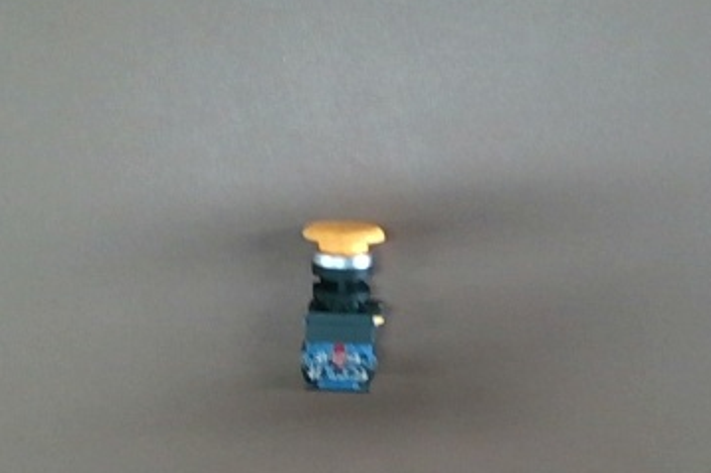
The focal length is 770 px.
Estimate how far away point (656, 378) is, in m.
0.407
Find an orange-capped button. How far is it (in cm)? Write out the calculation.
Position in the image: (341, 301)
Edge pixels: (341, 391), (344, 222)
Size in pixels = √((344 - 341)² + (391 - 222)²) = 169 px
Real size ≈ 8.2 cm
Distance from the camera = focal length · real size / size in pixels = 770 · 8.2 / 169 = 37.4 cm
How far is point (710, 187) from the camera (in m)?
0.383
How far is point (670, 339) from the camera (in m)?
0.401
